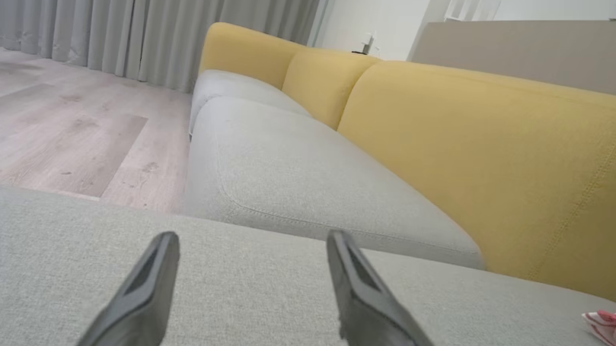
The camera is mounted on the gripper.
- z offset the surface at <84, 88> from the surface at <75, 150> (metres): 1.02
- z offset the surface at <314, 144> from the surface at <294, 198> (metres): 0.40
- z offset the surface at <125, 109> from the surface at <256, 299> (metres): 1.94
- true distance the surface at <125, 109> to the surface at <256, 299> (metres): 2.28
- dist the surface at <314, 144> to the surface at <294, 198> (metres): 0.42
